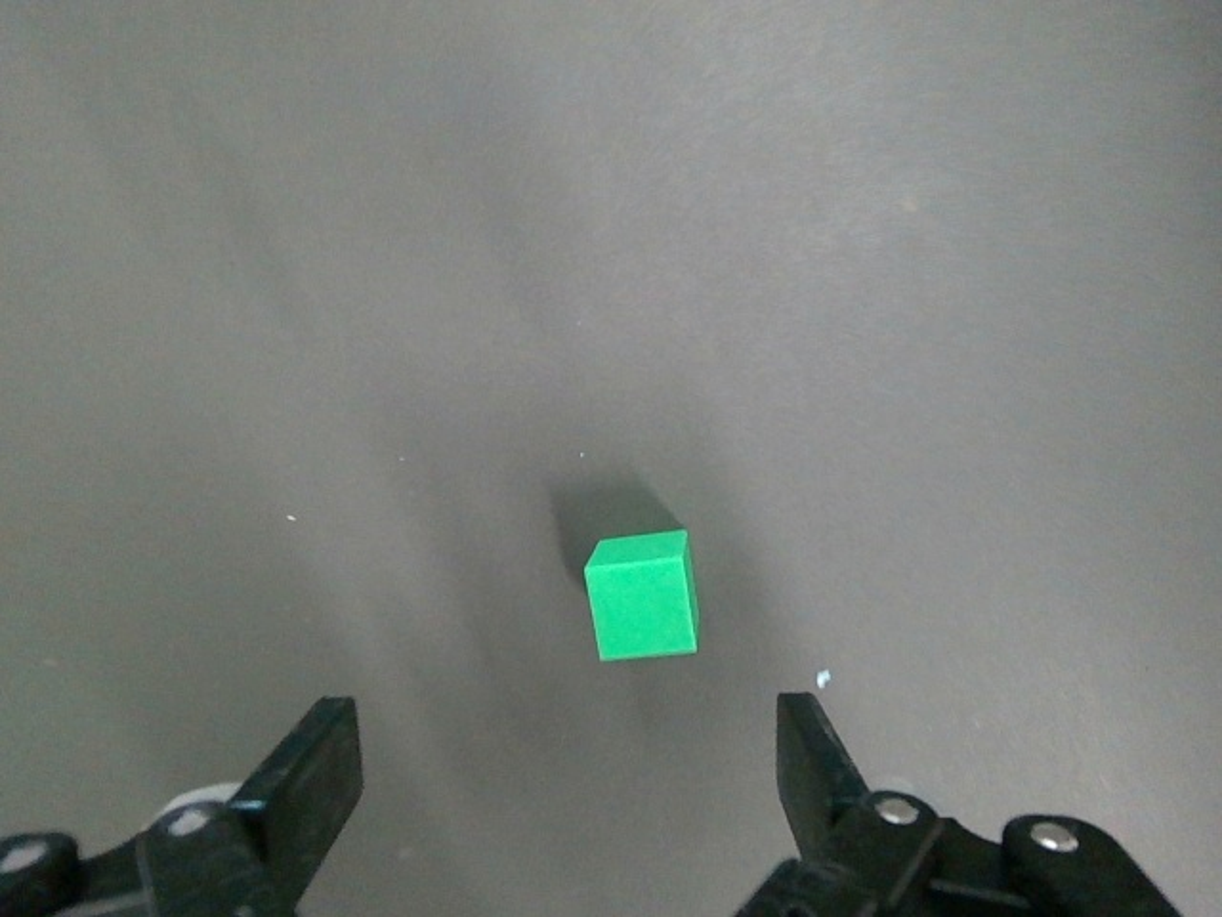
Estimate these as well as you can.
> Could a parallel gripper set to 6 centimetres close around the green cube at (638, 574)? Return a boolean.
true
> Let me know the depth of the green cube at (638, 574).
9.8 inches from the camera.
